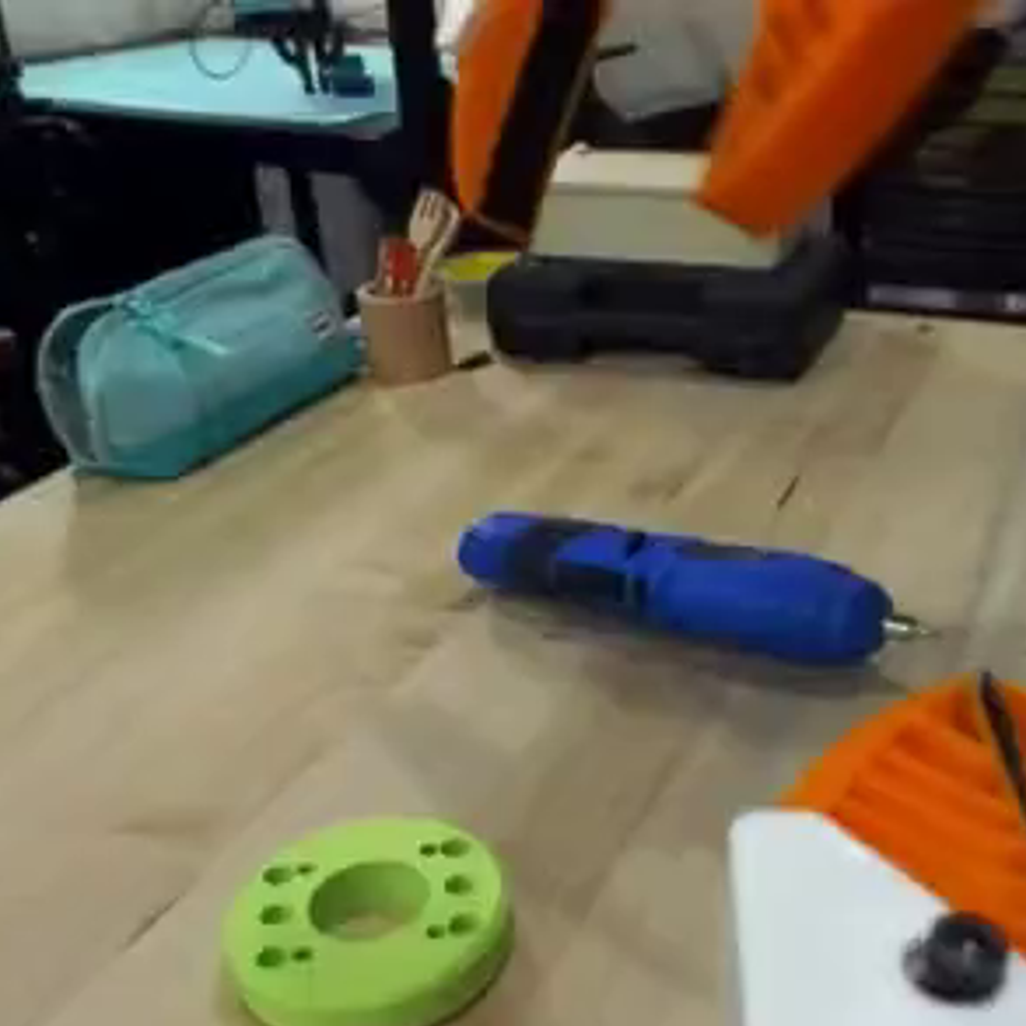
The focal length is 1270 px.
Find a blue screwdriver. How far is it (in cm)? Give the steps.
Location: (789, 607)
Edge pixels: (466, 531), (920, 636)
Size in the image = √((920 - 466)² + (636 - 531)²) = 466 px
Actual size ≈ 21.7 cm
Depth = focal length · actual size / size in the image = 1270 · 21.7 / 466 = 59.1 cm
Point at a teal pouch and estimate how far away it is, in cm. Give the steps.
Location: (180, 365)
Edge pixels: (156, 276), (232, 442)
Size in the image = √((232 - 156)² + (442 - 276)²) = 183 px
Actual size ≈ 11.2 cm
Depth = focal length · actual size / size in the image = 1270 · 11.2 / 183 = 77.7 cm
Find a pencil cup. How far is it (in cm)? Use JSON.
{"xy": [407, 320], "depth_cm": 86.9}
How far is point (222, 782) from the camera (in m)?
0.499
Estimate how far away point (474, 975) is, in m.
0.392
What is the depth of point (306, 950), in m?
0.391
